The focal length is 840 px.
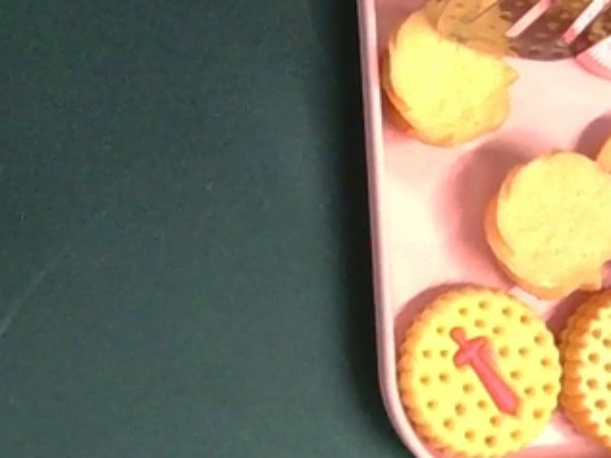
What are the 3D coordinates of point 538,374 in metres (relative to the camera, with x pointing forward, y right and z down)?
(0.245, 0.065, 0.041)

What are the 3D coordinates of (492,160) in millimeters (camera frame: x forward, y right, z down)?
(256, 54, -20)

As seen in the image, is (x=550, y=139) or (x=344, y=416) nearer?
(x=344, y=416)

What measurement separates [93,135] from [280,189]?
5.4cm

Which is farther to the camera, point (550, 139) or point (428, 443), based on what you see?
point (550, 139)

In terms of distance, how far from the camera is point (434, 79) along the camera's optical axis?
0.771 ft

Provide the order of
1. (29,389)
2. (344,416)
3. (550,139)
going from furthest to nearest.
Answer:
(550,139) > (344,416) > (29,389)

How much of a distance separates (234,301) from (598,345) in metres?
0.104

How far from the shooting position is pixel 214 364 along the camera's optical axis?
228 millimetres

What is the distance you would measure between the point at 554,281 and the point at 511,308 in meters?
0.014

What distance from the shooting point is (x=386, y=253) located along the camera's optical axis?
0.230m

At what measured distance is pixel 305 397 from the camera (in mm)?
235

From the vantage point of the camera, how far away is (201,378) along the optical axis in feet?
0.745

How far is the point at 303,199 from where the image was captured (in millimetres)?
240

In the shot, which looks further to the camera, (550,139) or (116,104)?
(550,139)

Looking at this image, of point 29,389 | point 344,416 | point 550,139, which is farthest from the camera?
point 550,139

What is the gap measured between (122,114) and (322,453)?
0.357 ft

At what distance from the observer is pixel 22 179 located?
0.217 m

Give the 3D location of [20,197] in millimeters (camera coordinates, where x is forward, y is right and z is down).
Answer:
(217, -76, -8)

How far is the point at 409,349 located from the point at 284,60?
3.50 inches

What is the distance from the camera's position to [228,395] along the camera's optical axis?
0.229m

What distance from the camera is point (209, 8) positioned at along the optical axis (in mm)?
237

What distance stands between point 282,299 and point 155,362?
3.9 cm
